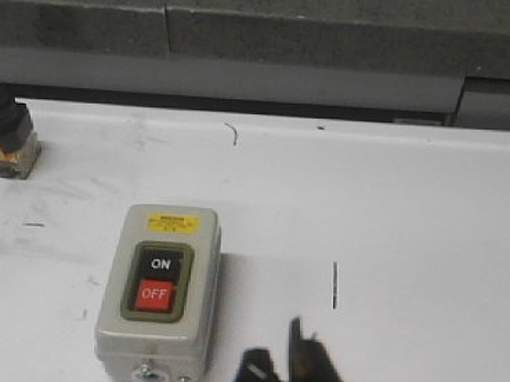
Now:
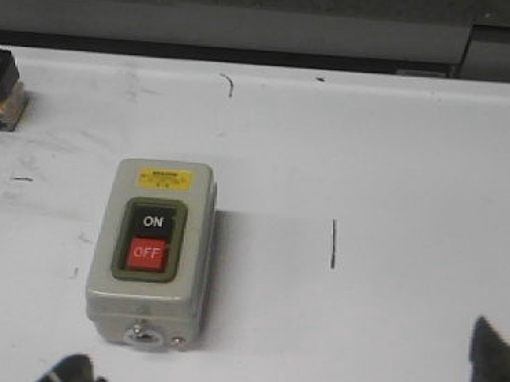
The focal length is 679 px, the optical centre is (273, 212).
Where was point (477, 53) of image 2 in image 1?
[470, 102]
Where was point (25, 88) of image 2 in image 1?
[39, 139]
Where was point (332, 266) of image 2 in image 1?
[334, 307]
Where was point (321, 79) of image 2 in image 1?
[321, 127]
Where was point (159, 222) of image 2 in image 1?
[167, 265]
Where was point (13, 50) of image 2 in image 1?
[27, 102]
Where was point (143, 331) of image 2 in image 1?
[150, 370]
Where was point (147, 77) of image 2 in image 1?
[155, 128]
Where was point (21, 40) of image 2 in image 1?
[34, 93]
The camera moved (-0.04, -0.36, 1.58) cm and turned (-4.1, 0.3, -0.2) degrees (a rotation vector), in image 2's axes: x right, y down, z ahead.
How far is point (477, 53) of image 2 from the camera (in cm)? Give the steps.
Same point in image 1: (470, 102)
Lens distortion: small
Corrected for the turn = (470, 102) rotated by (4.1, -0.3, 0.2) degrees = (469, 52)
Shift in x = 469 - 477 = -8 px, too small to triangulate
Depth ~ 51.1 cm
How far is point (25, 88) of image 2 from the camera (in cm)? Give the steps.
Same point in image 1: (39, 139)
Lens distortion: small
Corrected for the turn = (39, 139) rotated by (4.1, -0.3, 0.2) degrees = (33, 88)
Shift in x = 33 - 25 = 8 px, too small to triangulate
Depth ~ 49.7 cm
